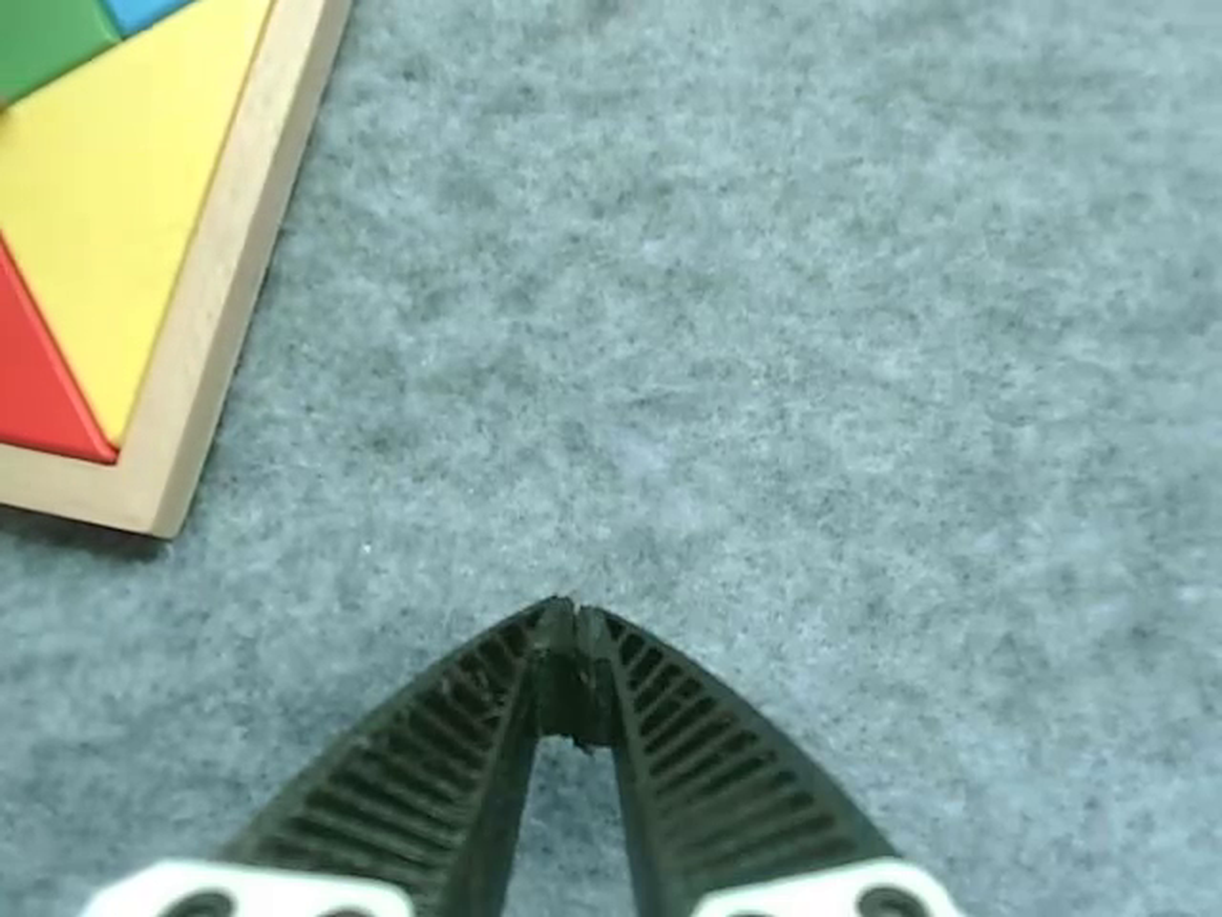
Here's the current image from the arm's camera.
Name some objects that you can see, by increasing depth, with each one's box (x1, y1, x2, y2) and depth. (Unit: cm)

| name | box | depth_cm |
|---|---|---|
| red triangle block | [0, 237, 116, 464] | 14.2 |
| yellow triangle block | [0, 0, 273, 445] | 15.1 |
| wooden puzzle tray | [0, 0, 349, 537] | 15.2 |

